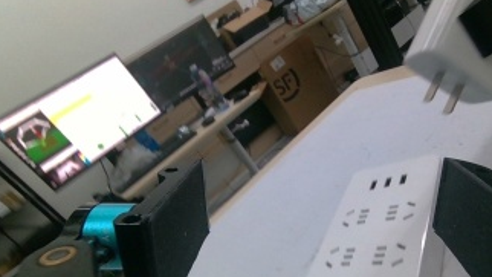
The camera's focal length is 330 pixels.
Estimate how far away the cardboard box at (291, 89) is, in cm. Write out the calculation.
Real size ≈ 55.7 cm
Endpoints: (268, 105), (323, 68)
Apparent size = √((323 - 268)² + (105 - 68)²) = 66 px
Distance = focal length × real size / apparent size = 330 × 55.7 / 66 = 278.5 cm
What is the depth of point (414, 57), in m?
0.156
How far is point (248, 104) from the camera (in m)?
1.642
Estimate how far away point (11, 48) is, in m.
2.422
